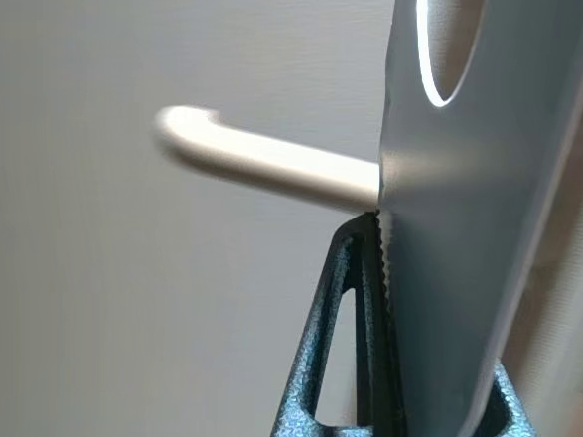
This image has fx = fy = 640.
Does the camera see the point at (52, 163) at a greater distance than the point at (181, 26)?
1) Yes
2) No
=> 1
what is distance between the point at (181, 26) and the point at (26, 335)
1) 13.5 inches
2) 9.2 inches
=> 2
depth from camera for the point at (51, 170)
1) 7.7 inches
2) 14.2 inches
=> 2
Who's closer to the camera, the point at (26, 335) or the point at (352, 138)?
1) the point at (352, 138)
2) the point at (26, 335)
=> 1
